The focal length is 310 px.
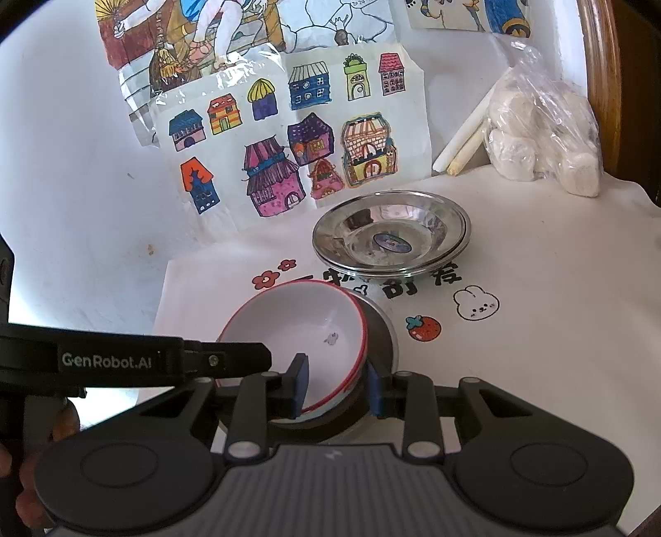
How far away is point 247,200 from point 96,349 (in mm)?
374

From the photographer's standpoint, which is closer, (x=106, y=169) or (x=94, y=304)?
(x=106, y=169)

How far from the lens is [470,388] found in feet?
0.261

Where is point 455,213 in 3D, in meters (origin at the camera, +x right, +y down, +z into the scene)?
(0.131, -0.079, 0.310)

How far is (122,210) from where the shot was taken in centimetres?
36.8

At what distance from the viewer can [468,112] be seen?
402mm

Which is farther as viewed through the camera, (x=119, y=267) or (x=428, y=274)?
(x=119, y=267)

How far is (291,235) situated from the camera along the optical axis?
0.405 meters

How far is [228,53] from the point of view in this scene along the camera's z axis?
0.934 ft

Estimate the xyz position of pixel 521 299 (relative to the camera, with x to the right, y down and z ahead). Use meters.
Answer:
(0.168, 0.011, 0.240)

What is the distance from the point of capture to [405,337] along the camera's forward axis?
242mm

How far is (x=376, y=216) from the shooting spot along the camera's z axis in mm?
363

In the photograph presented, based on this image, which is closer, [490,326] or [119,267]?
[490,326]

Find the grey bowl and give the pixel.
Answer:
(382, 335)

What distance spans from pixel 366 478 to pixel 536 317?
24.2 centimetres

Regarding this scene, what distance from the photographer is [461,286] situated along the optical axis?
270 mm

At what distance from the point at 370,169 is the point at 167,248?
1.099ft

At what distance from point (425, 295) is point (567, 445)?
0.757 ft
